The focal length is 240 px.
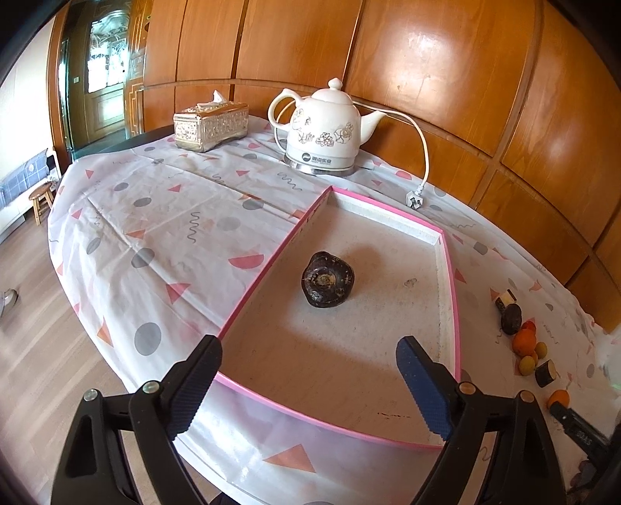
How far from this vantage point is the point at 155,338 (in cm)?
16.6

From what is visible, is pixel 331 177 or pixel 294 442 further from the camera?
pixel 331 177

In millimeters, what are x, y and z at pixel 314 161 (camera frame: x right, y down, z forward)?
(11, -205, 417)

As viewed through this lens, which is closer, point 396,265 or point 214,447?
point 214,447

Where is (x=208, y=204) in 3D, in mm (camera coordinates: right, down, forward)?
(-143, -95, 312)

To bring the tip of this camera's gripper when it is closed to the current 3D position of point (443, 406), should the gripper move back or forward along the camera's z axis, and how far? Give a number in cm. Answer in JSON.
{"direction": "back", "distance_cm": 6.9}

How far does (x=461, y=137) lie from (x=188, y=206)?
536mm

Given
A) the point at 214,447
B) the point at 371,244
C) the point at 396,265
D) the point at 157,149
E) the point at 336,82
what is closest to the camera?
the point at 214,447

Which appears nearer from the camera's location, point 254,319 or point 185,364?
point 185,364

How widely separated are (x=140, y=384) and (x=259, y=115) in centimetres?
71.7

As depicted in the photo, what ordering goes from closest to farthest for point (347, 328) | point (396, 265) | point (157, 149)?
point (347, 328) → point (396, 265) → point (157, 149)

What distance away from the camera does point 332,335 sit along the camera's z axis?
198 millimetres

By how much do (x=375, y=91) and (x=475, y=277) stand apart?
438 millimetres

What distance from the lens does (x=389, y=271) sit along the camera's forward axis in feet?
0.879

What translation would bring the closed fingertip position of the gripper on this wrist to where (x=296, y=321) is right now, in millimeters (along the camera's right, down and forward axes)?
(-10, 9, 70)

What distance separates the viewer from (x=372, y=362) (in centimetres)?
18.5

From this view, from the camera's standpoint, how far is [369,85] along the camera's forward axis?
15.89 inches

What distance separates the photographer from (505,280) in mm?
322

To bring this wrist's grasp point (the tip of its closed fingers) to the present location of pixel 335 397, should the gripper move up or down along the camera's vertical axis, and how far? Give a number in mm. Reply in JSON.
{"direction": "down", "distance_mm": 60}

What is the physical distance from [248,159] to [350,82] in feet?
1.009

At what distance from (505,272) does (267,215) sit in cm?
42.9

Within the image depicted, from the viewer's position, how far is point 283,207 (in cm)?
33.1

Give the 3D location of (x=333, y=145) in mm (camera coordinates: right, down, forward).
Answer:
(46, -226, 389)

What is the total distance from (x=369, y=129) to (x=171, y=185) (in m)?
0.379

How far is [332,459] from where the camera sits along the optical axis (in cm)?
12.8

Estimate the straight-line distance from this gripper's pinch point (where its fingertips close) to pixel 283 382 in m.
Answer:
0.060

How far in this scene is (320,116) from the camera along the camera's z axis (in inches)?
14.17
